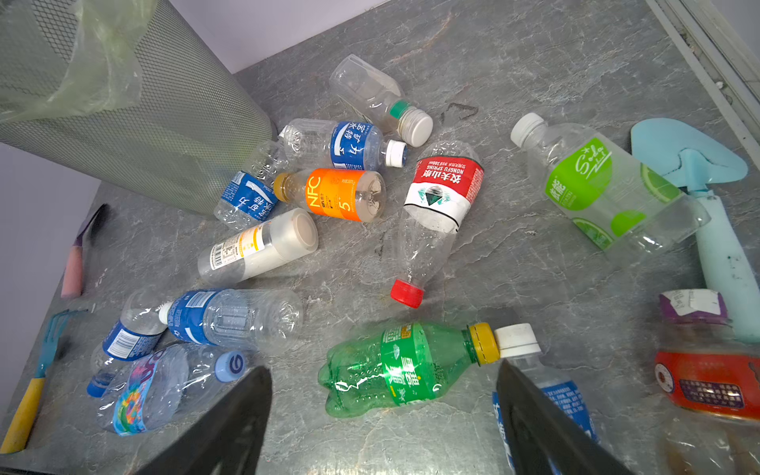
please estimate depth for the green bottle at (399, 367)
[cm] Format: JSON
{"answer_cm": 21.9}

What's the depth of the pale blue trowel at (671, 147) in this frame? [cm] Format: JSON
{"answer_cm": 23.9}

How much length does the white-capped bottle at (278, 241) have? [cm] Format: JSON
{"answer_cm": 16.3}

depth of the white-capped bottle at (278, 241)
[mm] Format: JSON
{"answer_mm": 321}

